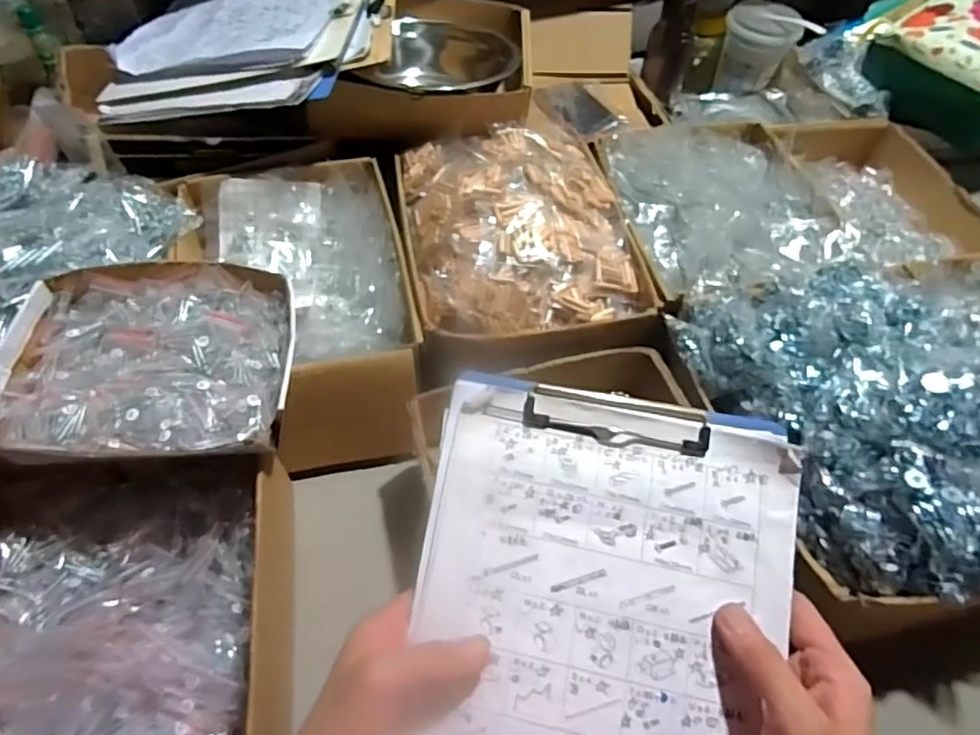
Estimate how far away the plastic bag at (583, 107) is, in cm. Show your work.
Endpoints: (558, 85), (610, 129)
Real size ≈ 9.9 cm
Size in the image = √((610 − 558)² + (129 − 85)²) = 68 px
Focal length ≈ 610 px
Distance from the camera = focal length × real size / size in the image = 610 × 9.9 / 68 = 88.8 cm
